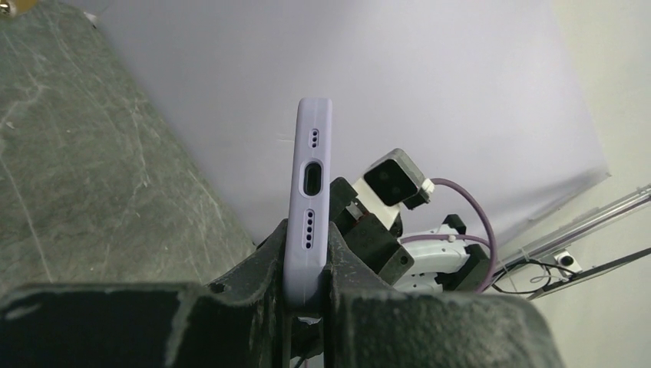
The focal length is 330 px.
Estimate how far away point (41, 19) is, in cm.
55.6
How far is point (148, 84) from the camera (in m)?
0.776
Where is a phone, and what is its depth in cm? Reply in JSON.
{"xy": [305, 245], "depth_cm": 9.5}
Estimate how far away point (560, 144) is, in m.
0.814
